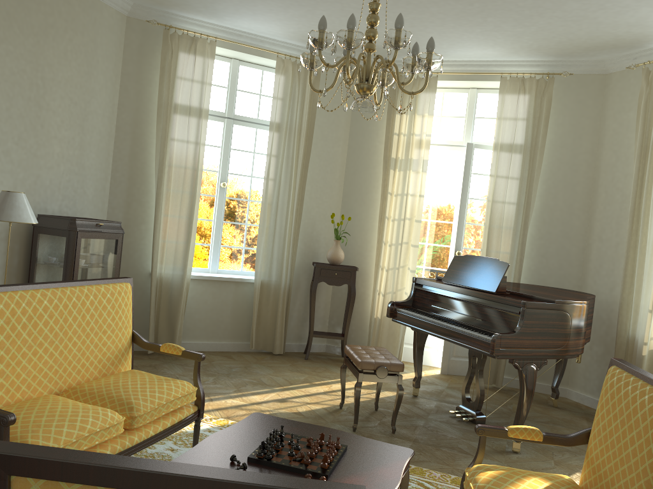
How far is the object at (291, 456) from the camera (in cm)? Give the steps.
Opposite edges: (248, 463), (347, 446)
Physical size ≈ 45.3 cm
Apparent size = √((347 − 248)² + (463 − 446)²) = 100 px
Focal length ≈ 570 px
Depth = focal length × physical size / apparent size = 570 × 45.3 / 100 = 258.2 cm
